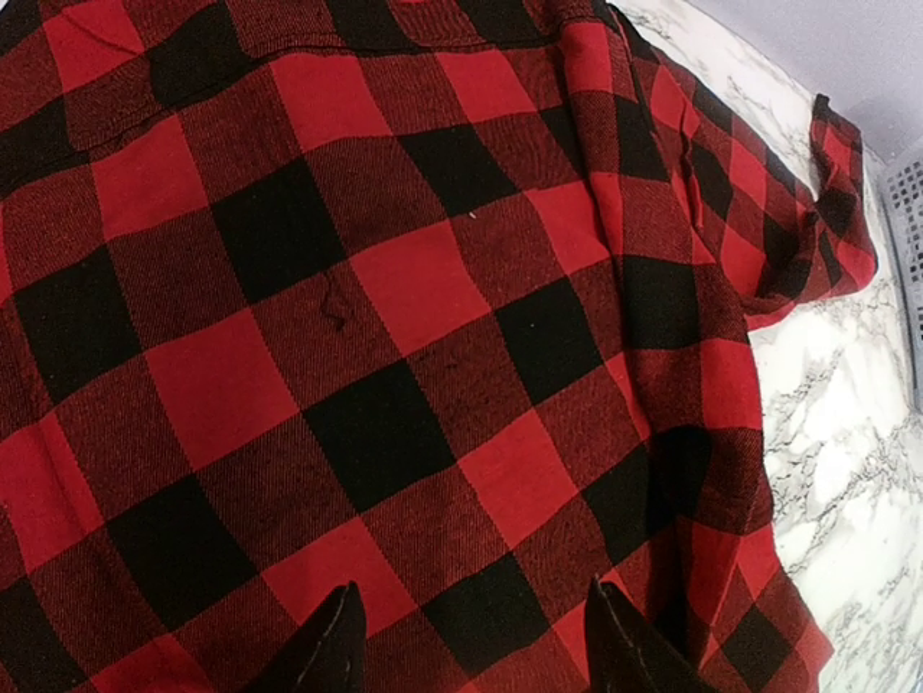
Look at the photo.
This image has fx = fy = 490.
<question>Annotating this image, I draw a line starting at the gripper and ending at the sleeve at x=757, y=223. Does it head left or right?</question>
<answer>Right.</answer>
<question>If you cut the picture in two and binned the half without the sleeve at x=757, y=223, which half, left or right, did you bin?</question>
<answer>Left.</answer>
